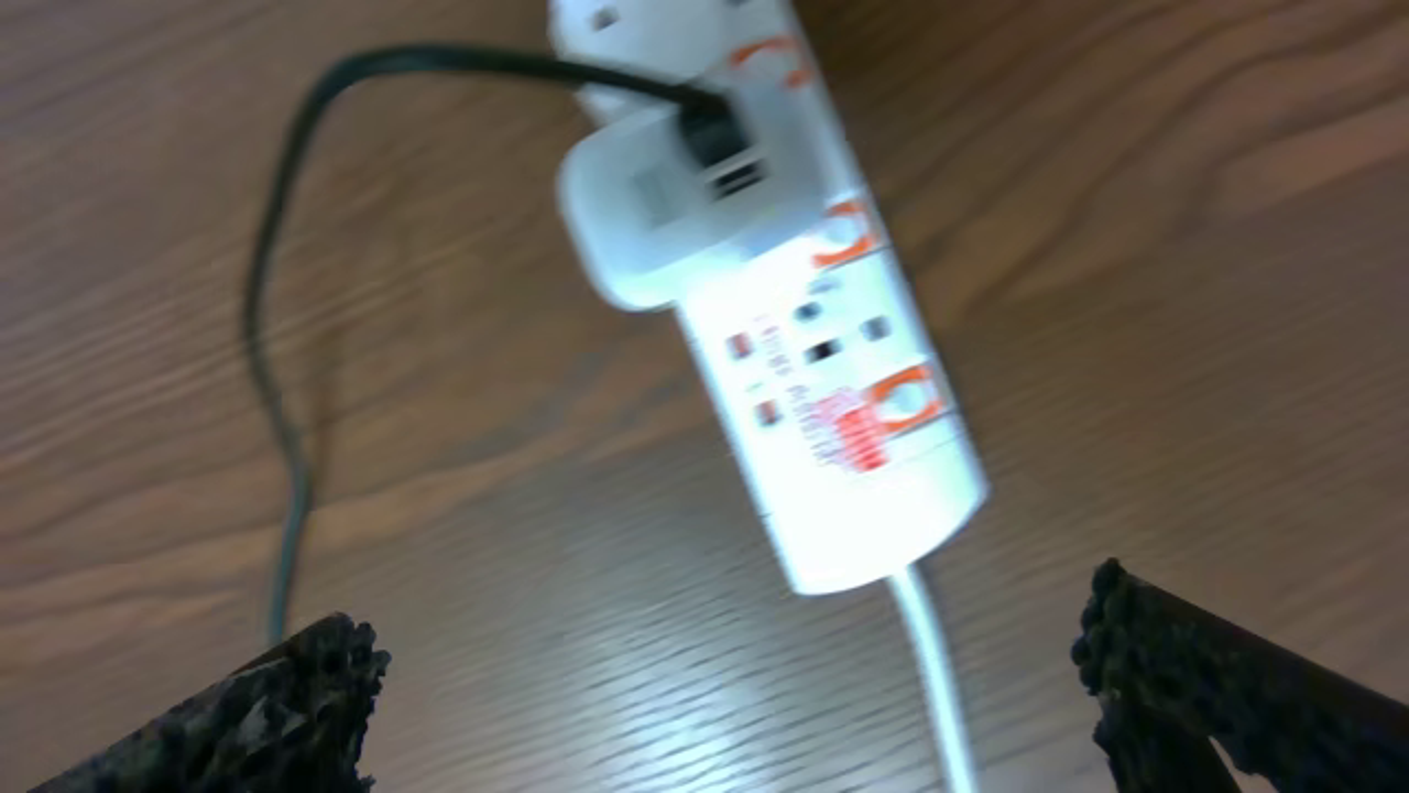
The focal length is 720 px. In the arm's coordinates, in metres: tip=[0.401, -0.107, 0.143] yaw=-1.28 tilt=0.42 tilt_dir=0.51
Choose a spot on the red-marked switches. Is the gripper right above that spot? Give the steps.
Red-marked switches: pixel (894, 408)
Spot straight below the gripper: (743, 488)
Error right in the picture ≈ 0.046 m
Error up in the picture ≈ 0.029 m
Picture right, in the arm's axes = (cos(yaw), sin(yaw)) = (cos(-1.28), sin(-1.28)) = (0.287, -0.958)
Picture up, in the arm's axes = (-sin(yaw), cos(yaw)) = (0.958, 0.287)
Move = error right × picture right + error up × picture up = 0.046 × (0.287, -0.958) + 0.029 × (0.958, 0.287) = (0.041, -0.036) m
Goal = tip + move = (0.401, -0.107) + (0.041, -0.036) = (0.442, -0.143) m
Distance to move = √(0.041² + (-0.036)²) = 0.055 m
Lined up (within 0.02 m)? 0.055 ≥ 0.02, so no
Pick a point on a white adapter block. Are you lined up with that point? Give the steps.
White adapter block: pixel (639, 210)
Spot straight below the gripper: (743, 488)
Error right in the picture ≈ -0.025 m
Error up in the picture ≈ 0.081 m
Picture right, in the arm's axes = (cos(yaw), sin(yaw)) = (cos(-1.28), sin(-1.28)) = (0.287, -0.958)
Picture up, in the arm's axes = (-sin(yaw), cos(yaw)) = (0.958, 0.287)
Move = error right × picture right + error up × picture up = -0.025 × (0.287, -0.958) + 0.081 × (0.958, 0.287) = (0.070, 0.047) m
Goal = tip + move = (0.401, -0.107) + (0.070, 0.047) = (0.471, -0.060) m
Distance to move = √(0.070² + 0.047²) = 0.084 m
Lined up (within 0.02 m)? 0.084 ≥ 0.02, so no
